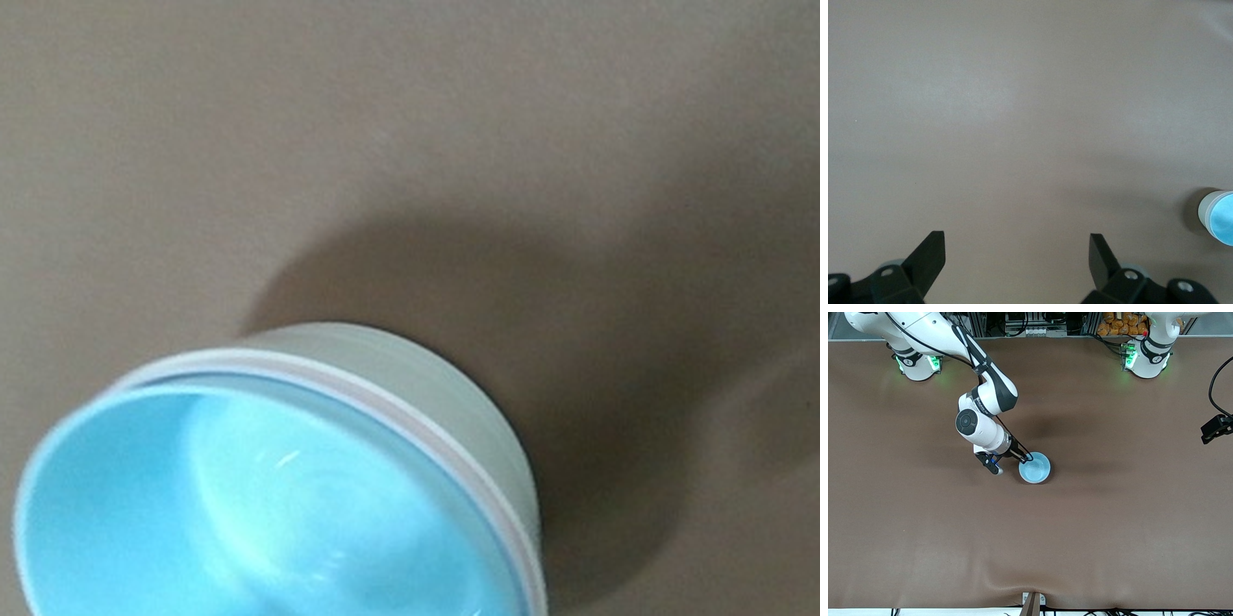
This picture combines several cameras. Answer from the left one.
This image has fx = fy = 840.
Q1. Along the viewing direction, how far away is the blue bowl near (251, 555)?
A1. 21.0 centimeters.

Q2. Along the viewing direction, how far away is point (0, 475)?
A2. 25.9 centimeters.

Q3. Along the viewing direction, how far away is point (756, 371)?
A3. 17.3 centimeters.

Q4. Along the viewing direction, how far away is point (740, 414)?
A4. 17.7 centimeters.

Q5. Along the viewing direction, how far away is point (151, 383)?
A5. 15.2 centimeters.

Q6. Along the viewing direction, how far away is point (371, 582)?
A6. 20.3 centimeters.

